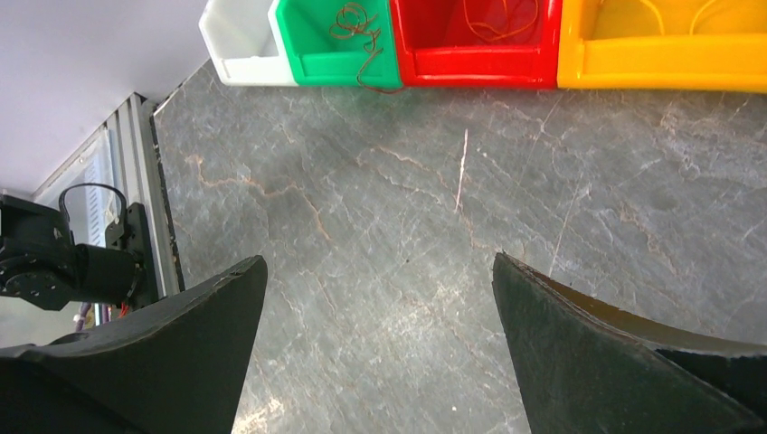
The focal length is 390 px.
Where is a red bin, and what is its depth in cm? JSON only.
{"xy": [488, 33], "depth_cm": 32.9}
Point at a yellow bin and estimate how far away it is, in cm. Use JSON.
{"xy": [648, 44], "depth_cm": 22.4}
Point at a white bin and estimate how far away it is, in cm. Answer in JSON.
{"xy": [238, 22], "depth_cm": 44.0}
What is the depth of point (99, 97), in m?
0.598
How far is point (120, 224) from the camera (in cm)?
49.4
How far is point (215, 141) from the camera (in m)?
0.474
